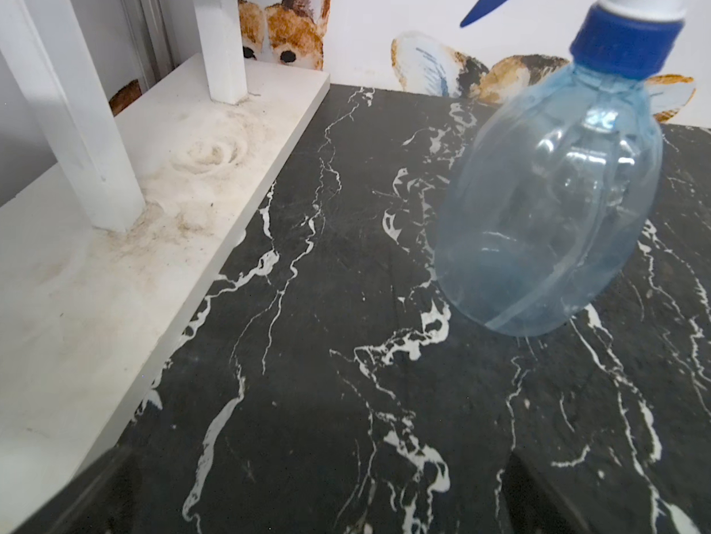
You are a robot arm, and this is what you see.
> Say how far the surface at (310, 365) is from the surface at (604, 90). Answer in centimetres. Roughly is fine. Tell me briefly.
Roughly 16 cm.
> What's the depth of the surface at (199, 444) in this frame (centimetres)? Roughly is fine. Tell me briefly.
Maybe 17 cm.
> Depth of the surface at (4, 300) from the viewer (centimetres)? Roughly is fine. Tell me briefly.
Roughly 19 cm.
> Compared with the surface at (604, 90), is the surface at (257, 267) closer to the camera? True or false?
false
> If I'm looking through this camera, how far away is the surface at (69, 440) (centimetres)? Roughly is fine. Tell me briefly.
Approximately 15 cm.
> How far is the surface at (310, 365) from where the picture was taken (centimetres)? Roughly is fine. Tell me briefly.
Approximately 20 cm.
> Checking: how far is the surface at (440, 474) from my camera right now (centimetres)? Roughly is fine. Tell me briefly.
Approximately 17 cm.
